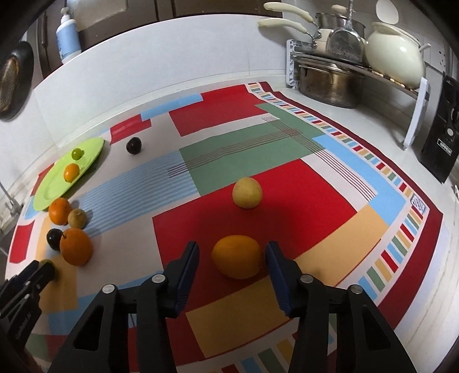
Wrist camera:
Grasp planning: width of the yellow fruit at (247, 192), in cm?

2.7

How far back from the lens is the small orange fruit at (237, 256), in cm?

11.1

Please report the distance between the lens and the yellow fruit at (247, 192). Report lengths in cm.

15.3

